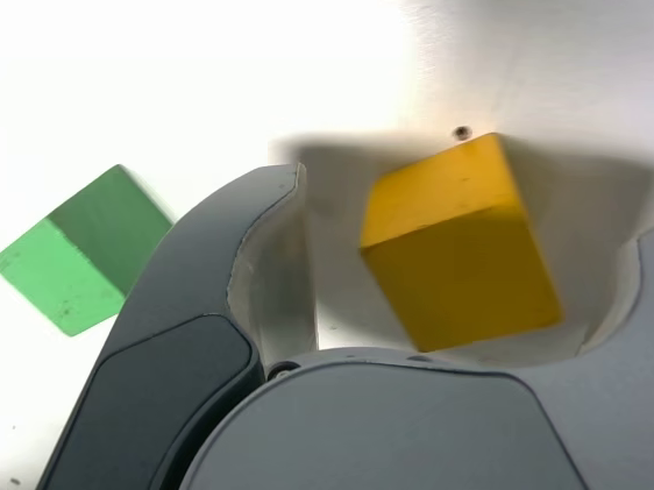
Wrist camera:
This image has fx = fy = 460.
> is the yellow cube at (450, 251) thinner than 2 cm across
Nope.
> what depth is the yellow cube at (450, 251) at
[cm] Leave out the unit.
11.1
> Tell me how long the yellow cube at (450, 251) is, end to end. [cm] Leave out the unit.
5.5
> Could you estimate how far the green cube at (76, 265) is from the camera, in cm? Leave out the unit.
14.9
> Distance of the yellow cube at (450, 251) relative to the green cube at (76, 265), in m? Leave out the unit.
0.118
